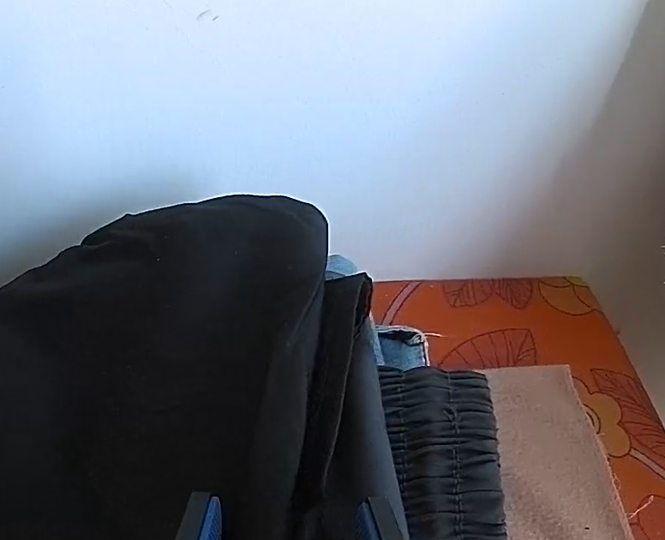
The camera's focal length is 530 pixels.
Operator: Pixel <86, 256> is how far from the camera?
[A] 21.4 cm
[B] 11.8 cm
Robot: A
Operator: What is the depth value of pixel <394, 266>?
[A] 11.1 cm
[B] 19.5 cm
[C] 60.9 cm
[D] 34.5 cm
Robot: D
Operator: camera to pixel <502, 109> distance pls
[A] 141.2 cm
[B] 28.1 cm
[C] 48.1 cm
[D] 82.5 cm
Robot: B
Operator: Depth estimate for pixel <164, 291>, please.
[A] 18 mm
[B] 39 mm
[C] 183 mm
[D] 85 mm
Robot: C
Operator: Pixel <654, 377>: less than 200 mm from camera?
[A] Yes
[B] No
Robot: B
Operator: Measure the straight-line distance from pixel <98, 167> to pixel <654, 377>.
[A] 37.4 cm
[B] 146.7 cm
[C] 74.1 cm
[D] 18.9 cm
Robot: A
